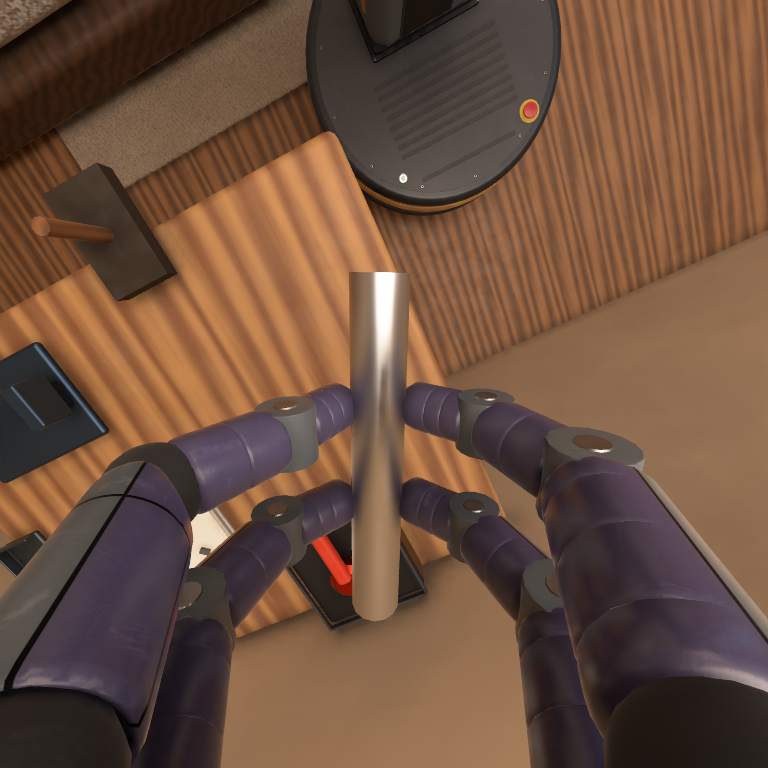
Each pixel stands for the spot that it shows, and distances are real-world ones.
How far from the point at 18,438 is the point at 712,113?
6.036 ft

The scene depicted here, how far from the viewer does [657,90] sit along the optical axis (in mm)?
1055

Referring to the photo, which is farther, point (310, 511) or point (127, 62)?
point (127, 62)

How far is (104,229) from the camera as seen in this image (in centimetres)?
37.0

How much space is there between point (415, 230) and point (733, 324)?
2.799 feet

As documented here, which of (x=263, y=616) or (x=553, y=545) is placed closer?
(x=553, y=545)

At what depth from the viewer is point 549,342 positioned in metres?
1.157

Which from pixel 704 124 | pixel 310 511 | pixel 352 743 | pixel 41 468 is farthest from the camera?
pixel 704 124

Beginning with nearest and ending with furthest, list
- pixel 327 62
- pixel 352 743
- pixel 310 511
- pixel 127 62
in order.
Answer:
pixel 310 511
pixel 352 743
pixel 327 62
pixel 127 62

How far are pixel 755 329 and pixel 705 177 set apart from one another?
2.366ft

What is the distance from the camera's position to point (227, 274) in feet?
1.400

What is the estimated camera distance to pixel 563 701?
73 mm

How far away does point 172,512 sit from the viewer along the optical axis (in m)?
0.068

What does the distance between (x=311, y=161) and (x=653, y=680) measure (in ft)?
1.526

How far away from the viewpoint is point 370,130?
33.33 inches

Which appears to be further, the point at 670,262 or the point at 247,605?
the point at 670,262

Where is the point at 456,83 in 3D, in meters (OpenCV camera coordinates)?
(0.169, -0.699, 0.821)

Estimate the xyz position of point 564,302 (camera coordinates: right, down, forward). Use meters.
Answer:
(0.632, -0.285, 1.236)

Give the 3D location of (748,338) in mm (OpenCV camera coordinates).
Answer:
(740, -92, 717)

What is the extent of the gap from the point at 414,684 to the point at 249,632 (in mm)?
327

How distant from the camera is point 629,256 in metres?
1.195

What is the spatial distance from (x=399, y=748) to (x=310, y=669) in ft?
0.576

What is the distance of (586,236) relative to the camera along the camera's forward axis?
3.848 ft
